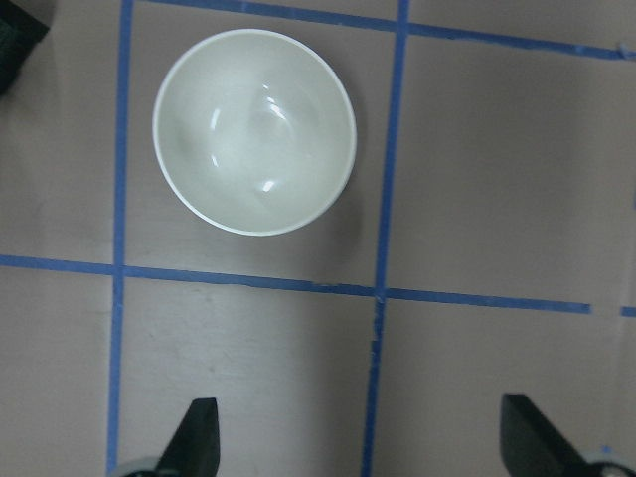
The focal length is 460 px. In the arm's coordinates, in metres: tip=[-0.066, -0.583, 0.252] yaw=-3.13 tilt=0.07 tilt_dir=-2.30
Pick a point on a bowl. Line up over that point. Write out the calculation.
Bowl: pixel (254, 121)
Spot straight below the gripper: (322, 285)
Offset right in the picture ≈ -0.056 m
Offset up in the picture ≈ 0.150 m
Picture right, in the arm's axes = (cos(yaw), sin(yaw)) = (cos(-3.13), sin(-3.13)) = (-1.000, -0.012)
Picture up, in the arm's axes = (-sin(yaw), cos(yaw)) = (0.012, -1.000)
Move = offset right * picture right + offset up * picture up = -0.056 * (-1.000, -0.012) + 0.150 * (0.012, -1.000) = (0.058, -0.149) m
Goal = tip + move = (-0.066, -0.583) + (0.058, -0.149) = (-0.008, -0.732) m
Distance to move = sqrt(0.058^2 + (-0.149)^2) = 0.160 m
Already lined up (within 0.02 m)? 0.160 >= 0.02, so no
